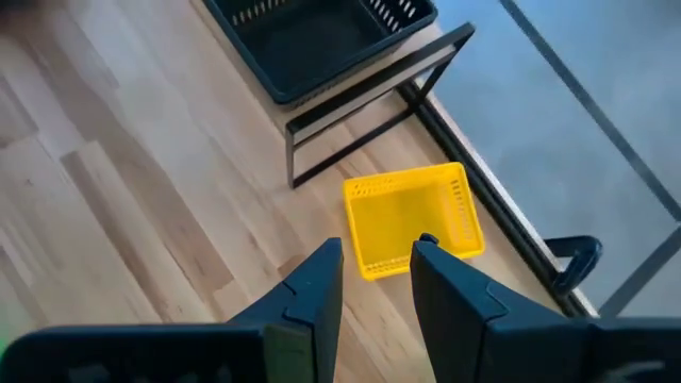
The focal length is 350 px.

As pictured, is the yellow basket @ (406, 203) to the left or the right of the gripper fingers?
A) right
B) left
A)
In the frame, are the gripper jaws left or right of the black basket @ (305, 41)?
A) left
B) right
B)
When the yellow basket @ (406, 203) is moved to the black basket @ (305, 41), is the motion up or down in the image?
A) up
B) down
A)
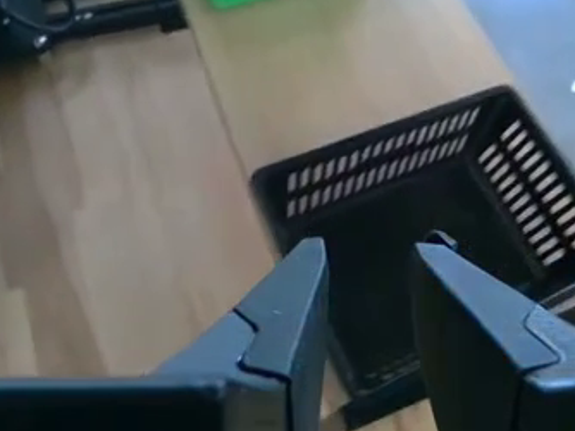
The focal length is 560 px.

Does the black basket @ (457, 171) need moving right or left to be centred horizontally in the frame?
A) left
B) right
A)
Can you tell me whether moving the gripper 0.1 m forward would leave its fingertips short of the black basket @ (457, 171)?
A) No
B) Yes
B)
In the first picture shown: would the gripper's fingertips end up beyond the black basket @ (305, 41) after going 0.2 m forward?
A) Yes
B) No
B)
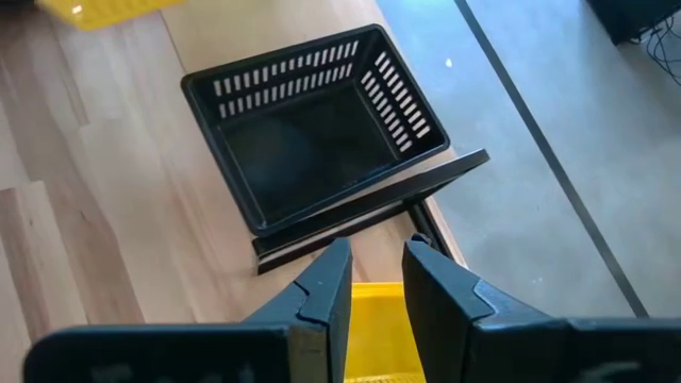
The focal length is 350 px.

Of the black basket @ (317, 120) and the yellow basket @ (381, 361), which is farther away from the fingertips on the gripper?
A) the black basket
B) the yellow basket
B)
